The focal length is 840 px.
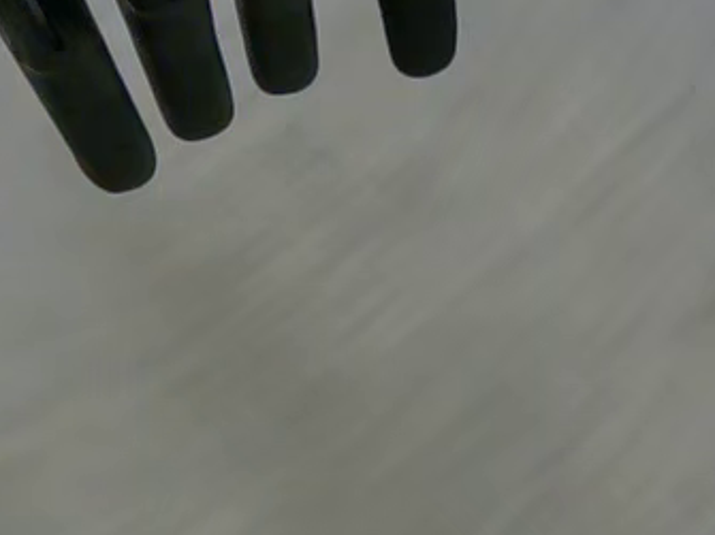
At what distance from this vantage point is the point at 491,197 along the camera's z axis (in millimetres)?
649

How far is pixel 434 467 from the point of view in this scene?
0.571m

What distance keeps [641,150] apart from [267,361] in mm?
357

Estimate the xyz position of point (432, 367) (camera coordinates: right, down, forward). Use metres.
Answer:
(0.054, 0.072, 0.595)

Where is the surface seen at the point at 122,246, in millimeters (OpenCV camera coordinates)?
(-158, -13, 585)

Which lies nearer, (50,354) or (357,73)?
(50,354)

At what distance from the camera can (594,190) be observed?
66.8 centimetres

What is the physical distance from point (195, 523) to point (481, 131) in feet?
1.192

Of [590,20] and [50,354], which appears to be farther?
[590,20]

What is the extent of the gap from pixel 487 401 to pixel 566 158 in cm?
21.5

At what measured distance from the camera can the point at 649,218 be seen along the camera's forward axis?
669mm

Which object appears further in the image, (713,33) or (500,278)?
(713,33)

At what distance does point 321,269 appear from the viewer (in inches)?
23.80

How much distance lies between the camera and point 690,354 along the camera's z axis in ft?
2.085

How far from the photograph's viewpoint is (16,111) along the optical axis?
603mm

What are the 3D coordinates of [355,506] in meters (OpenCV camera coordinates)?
(-0.001, 0.160, 0.553)

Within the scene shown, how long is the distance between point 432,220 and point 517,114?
0.405 ft

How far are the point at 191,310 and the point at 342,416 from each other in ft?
0.412

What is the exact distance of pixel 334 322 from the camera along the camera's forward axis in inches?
23.35

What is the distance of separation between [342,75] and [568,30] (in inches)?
8.10

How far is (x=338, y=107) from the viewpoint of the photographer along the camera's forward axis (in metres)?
0.650
